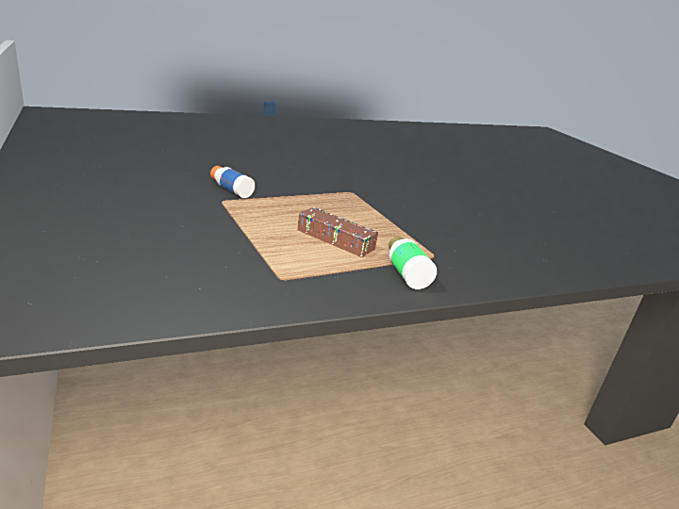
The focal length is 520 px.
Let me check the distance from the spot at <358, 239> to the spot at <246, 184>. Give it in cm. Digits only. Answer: 30.5
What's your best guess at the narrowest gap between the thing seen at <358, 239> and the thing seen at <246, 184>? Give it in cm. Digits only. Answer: 17.0
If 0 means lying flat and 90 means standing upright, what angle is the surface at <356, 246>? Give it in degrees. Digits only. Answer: 90
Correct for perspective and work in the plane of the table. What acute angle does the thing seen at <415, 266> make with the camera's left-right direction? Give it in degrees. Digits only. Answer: 74
